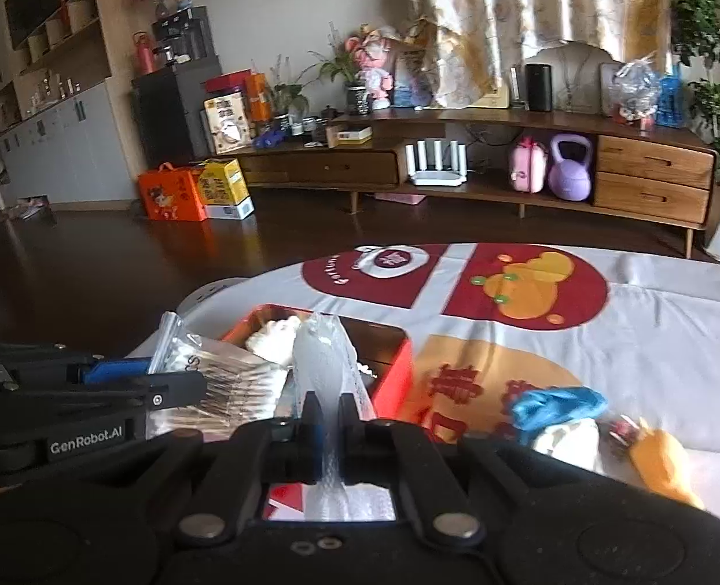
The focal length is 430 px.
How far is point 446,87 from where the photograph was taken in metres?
1.75

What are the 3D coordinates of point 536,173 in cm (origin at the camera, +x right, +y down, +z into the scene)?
(72.1, -48.1, 160.9)

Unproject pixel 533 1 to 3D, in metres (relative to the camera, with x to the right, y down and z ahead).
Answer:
(0.739, -1.197, 1.376)

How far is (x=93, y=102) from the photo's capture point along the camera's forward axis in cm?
238.3

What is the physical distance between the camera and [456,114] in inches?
67.56

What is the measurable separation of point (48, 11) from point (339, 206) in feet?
9.69

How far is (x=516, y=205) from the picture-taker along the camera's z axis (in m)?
1.93

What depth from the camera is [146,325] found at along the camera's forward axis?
153.5 cm

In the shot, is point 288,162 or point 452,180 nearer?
point 452,180

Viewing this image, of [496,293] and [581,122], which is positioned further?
[581,122]

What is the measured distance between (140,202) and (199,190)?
2.401ft

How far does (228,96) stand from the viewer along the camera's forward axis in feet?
6.83

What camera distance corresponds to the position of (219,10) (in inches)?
80.51

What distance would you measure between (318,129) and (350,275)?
152.2 centimetres

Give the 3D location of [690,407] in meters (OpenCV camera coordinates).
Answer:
(0.348, 0.116, 0.341)

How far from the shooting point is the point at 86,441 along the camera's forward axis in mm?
124

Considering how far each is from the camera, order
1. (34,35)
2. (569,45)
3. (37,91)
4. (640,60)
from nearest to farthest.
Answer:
1. (640,60)
2. (569,45)
3. (34,35)
4. (37,91)

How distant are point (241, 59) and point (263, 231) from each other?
1.08m

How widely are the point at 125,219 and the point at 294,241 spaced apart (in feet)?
4.97

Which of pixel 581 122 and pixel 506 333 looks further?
pixel 581 122

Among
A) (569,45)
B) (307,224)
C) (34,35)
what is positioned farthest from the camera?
(34,35)

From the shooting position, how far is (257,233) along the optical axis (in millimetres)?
2073

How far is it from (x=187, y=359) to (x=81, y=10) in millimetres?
3380
